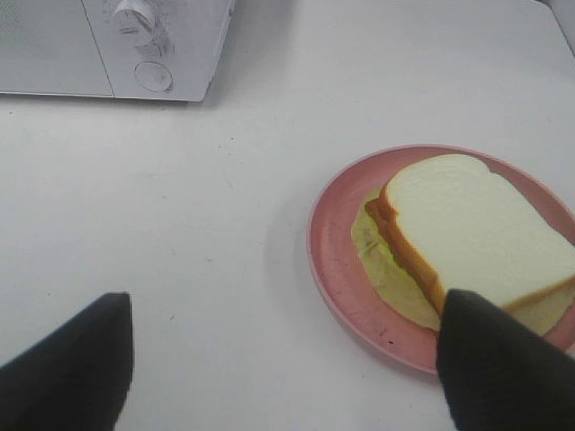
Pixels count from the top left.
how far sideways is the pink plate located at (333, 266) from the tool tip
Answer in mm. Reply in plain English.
With respect to the gripper tips, the lateral displacement of the pink plate located at (333, 266) is 42 millimetres to the right.
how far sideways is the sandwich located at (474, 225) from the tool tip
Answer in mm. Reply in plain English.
With respect to the gripper tips, the lateral displacement of the sandwich located at (474, 225) is 139 millimetres to the right.
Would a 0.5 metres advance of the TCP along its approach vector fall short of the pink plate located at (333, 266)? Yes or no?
No.
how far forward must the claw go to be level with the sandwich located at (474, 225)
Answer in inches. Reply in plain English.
Ignoring sideways offset, the sandwich located at (474, 225) is ahead of the fingertips along the gripper's axis by 9.3 inches.
